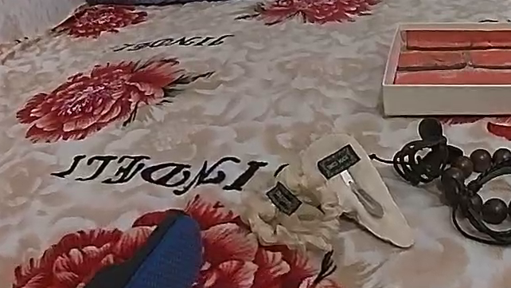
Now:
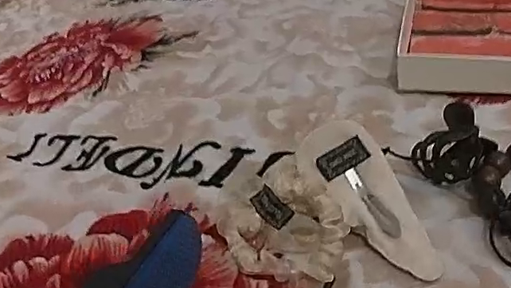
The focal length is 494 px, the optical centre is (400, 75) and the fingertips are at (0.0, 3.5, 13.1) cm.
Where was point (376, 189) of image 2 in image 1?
[365, 184]
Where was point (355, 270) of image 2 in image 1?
[348, 244]
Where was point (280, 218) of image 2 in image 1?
[290, 206]
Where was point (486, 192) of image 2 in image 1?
[451, 185]
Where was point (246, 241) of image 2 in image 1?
[265, 222]
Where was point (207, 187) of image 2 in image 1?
[230, 190]
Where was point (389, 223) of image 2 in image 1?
[374, 208]
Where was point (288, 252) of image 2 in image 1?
[296, 231]
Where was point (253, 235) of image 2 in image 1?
[270, 219]
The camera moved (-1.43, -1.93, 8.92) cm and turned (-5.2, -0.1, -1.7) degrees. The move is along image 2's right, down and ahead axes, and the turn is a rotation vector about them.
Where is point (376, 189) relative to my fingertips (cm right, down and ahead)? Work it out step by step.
Match in image 1: (365, 184)
Lens distortion: small
Corrected for the turn = (365, 184) rotated by (5.2, 0.1, 1.7) degrees = (364, 137)
Shift in y = 137 − 189 = -52 px
Pixels from centre = 137 − 75 = 62 px
Depth = (focal length × move down − pixels from centre × move ahead) ÷ shift = (494 × (-1.93) − 62 × 8.92) ÷ (-52) = (-953.42 − 553.04) ÷ (-52) = -1506.46 ÷ (-52) = 29.0 cm
Right of the camera = (x − centre x) × depth ÷ focal length = (376 − 400) × 29.0 ÷ 494 = -1.4 cm
Down from the camera = (y − centre y) × depth ÷ focal length = (189 − 75) × 29.0 ÷ 494 = 6.7 cm
Offset = (right, down, depth) − fingertips = (-1.4, 6.7, 29.0) − (0.0, 3.5, 13.1) = (-1.4, 3.2, 15.9) cm
Between the fingers? no
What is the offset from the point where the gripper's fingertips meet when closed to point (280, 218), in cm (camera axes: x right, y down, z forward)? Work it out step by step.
Match in image 1: (290, 206)
Lens distortion: small
Corrected for the turn = (290, 206) rotated by (5.2, 0.1, 1.7) degrees = (290, 156)
Shift in y = 156 − 218 = -62 px
Pixels from centre = 156 − 75 = 81 px
Depth = (focal length × move down − pixels from centre × move ahead) ÷ shift = (494 × (-1.93) − 81 × 8.92) ÷ (-62) = (-953.42 − 722.52) ÷ (-62) = -1675.94 ÷ (-62) = 27.0 cm
Right of the camera ≈ -6.9 cm
Down from the camera ≈ 8.2 cm
Offset = (right, down, depth) − fingertips = (-6.9, 8.2, 27.0) − (0.0, 3.5, 13.1) = (-6.9, 4.7, 13.9) cm
Between the fingers? no
